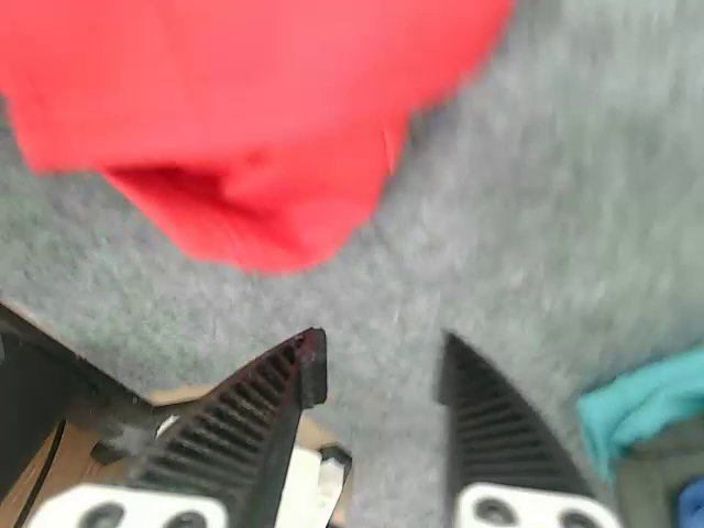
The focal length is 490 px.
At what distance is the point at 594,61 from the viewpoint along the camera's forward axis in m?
0.17

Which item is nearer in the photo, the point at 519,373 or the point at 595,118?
the point at 595,118

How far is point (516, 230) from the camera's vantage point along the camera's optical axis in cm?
20.3

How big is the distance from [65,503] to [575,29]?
18.6cm

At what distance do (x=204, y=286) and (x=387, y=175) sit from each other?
9.6cm

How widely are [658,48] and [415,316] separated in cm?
13.5

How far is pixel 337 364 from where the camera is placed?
24.0cm

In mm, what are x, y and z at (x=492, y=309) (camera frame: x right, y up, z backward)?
(58, -20, -222)

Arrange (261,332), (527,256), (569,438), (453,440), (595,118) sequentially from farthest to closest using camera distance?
(569,438)
(261,332)
(527,256)
(595,118)
(453,440)

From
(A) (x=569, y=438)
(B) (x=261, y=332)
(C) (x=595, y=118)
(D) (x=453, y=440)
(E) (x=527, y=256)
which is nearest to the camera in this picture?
(D) (x=453, y=440)

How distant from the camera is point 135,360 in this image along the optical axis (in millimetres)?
243

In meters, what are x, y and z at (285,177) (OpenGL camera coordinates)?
(-0.028, 0.032, -0.181)

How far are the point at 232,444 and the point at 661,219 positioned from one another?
0.19m

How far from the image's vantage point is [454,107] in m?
0.18

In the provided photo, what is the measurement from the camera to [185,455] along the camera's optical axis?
8.7cm

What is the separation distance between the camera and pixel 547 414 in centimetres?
25.2

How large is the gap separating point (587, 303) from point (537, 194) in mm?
59

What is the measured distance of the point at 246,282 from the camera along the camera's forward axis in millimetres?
219

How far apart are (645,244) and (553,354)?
0.06 m

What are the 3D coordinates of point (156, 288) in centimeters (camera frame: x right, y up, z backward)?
(-9.2, -1.1, -22.2)

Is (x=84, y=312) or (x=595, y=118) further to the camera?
(x=84, y=312)

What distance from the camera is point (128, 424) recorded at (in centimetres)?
26.0
